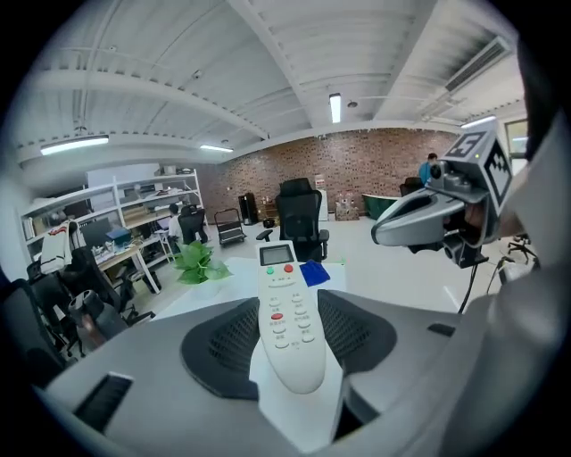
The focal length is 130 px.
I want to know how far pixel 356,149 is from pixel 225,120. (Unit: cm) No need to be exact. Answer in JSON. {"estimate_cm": 353}
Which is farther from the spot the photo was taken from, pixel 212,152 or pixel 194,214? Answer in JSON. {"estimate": "pixel 212,152"}
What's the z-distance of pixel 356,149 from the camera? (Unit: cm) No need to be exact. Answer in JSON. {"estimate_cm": 333}
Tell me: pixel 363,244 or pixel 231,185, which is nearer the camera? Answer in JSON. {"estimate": "pixel 363,244"}
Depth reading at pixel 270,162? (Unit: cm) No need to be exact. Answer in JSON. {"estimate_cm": 411}
